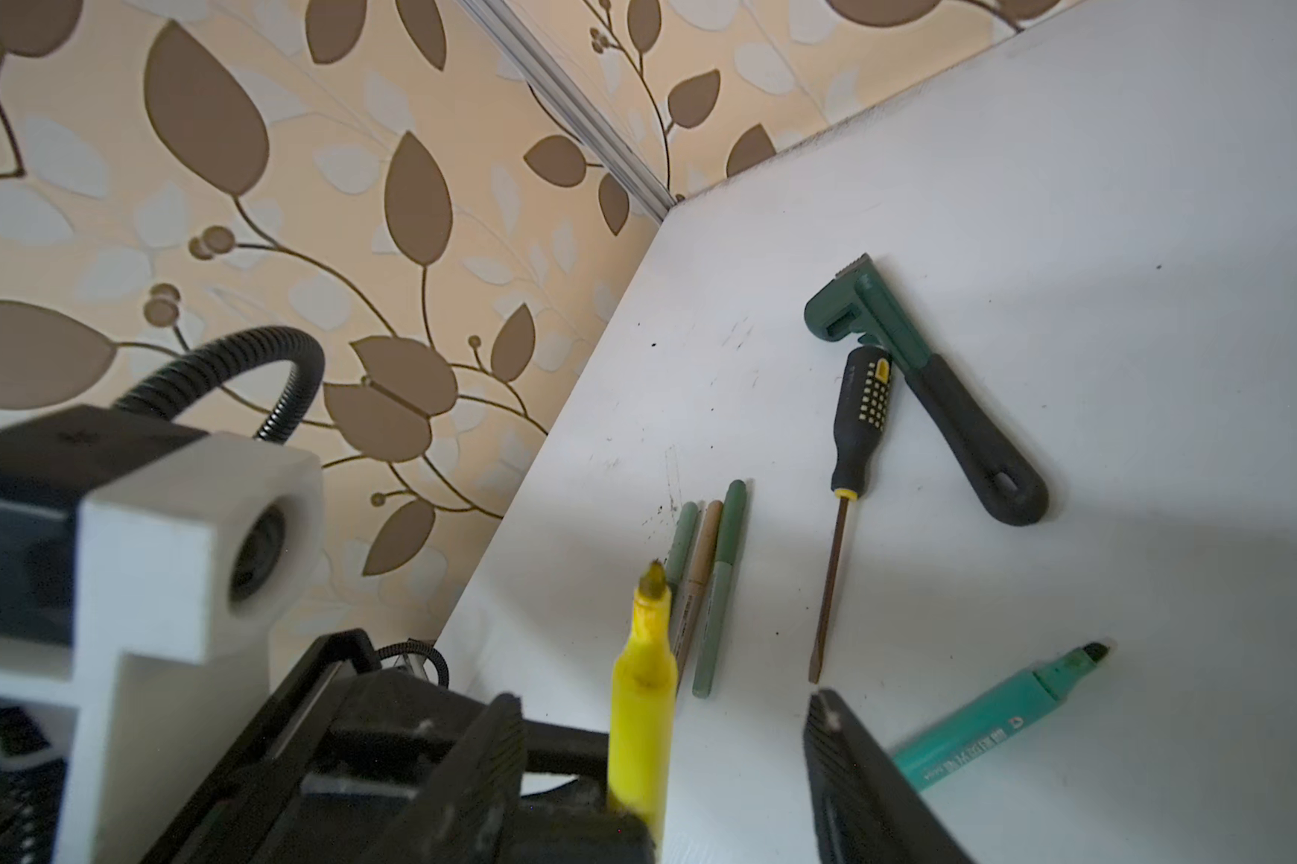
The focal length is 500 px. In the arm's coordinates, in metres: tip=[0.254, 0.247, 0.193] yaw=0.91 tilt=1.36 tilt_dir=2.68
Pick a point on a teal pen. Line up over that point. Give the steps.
Teal pen: at (1030, 693)
Going straight down, the gripper lands at: (987, 853)
Gap right in the picture ≈ 0.039 m
Gap up in the picture ≈ 0.039 m
Picture right, in the arm's axes = (cos(yaw), sin(yaw)) = (cos(0.91), sin(0.91)) = (0.614, 0.790)
Picture up, in the arm's axes = (-sin(yaw), cos(yaw)) = (-0.790, 0.614)
Move = gap right × picture right + gap up × picture up = 0.039 × (0.614, 0.790) + 0.039 × (-0.790, 0.614) = (-0.007, 0.055) m
Target = tip + move = (0.254, 0.247) + (-0.007, 0.055) = (0.247, 0.302) m
Length of the move = √((-0.007)² + 0.055²) = 0.055 m
Lined up to begin with (within 0.02 m)? 0.055 ≥ 0.02, so no
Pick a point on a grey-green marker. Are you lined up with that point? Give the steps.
Grey-green marker: at (728, 544)
Going straight down, the gripper lands at: (987, 853)
Gap right in the picture ≈ -0.089 m
Gap up in the picture ≈ 0.165 m
Picture right, in the arm's axes = (cos(yaw), sin(yaw)) = (cos(0.91), sin(0.91)) = (0.614, 0.790)
Picture up, in the arm's axes = (-sin(yaw), cos(yaw)) = (-0.790, 0.614)
Move = gap right × picture right + gap up × picture up = -0.089 × (0.614, 0.790) + 0.165 × (-0.790, 0.614) = (-0.185, 0.031) m
Target = tip + move = (0.254, 0.247) + (-0.185, 0.031) = (0.069, 0.278) m
Length of the move = √((-0.185)² + 0.031²) = 0.188 m
Lined up (within 0.02 m)? 0.188 ≥ 0.02, so no
